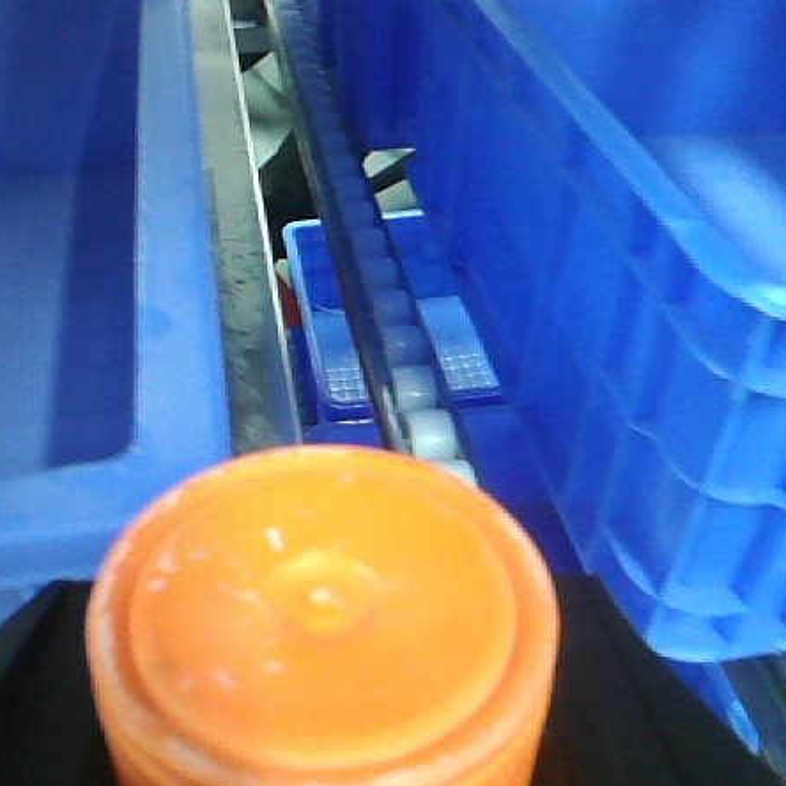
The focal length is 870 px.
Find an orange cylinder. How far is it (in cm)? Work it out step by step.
Pixel: (323, 611)
Edge pixels: (87, 647), (558, 647)
Span in the image = 558 - 87 = 471 px
Actual span ≈ 4.5 cm
Distance = focal length * actual span / span in the image = 870 * 4.5 / 471 = 8.3 cm
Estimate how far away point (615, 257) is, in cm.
31.4
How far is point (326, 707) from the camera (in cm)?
7.7
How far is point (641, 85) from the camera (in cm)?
60.5
